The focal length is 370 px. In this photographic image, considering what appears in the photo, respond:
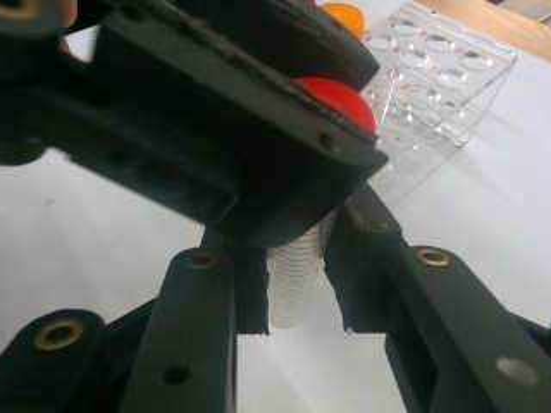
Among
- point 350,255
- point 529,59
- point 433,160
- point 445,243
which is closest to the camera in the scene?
point 350,255

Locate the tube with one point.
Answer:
(300, 265)

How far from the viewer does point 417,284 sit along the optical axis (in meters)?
0.08

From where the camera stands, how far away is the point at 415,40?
223mm

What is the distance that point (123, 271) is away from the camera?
0.21 metres

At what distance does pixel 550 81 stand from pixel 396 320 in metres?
0.32

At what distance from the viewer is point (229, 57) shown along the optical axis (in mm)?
63

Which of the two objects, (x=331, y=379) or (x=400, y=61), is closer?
(x=331, y=379)

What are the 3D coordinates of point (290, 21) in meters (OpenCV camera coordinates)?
(0.003, -0.036, 0.072)

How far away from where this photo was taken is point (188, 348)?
60mm

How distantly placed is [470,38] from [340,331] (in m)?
0.18

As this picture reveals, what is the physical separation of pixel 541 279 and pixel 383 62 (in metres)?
0.15

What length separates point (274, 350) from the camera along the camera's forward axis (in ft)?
0.61

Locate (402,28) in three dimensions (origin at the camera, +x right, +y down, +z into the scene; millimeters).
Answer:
(78, -110, 232)

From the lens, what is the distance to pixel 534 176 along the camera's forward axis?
25.2 centimetres

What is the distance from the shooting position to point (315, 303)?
200mm

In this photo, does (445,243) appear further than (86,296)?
Yes
